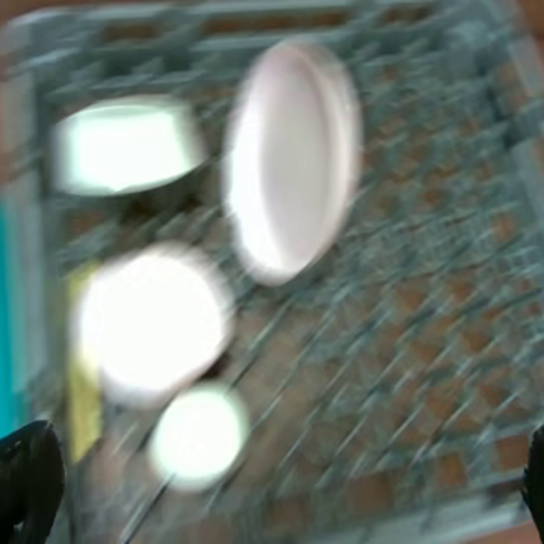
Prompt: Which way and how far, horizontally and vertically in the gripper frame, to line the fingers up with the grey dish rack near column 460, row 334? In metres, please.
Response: right 0.161, down 0.185

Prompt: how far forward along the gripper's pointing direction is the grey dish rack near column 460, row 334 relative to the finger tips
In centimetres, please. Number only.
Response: 33.8

